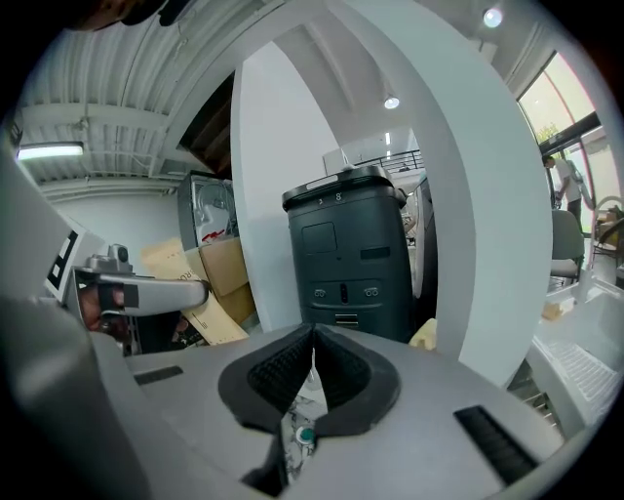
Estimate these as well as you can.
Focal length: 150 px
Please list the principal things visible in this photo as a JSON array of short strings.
["black gripper fingers", "large dark plastic bin or case", "cardboard boxes", "white pillars", "ceiling lights", "chair", "person", "windows"]
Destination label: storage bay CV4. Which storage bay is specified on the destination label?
Storage bay CV4.
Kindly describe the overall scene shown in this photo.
The photo is a wide, fisheye view of an indoor space with white walls and an exposed, ribbed ceiling. A gripper with black fingers occupies the foreground, and a large dark case-like object stands upright beyond it. Cardboard is visible to the left, while a person and a chair appear near the windows on the right.
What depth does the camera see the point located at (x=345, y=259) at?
roughly 0.589 m
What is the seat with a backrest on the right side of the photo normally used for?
It is normally used for sitting.
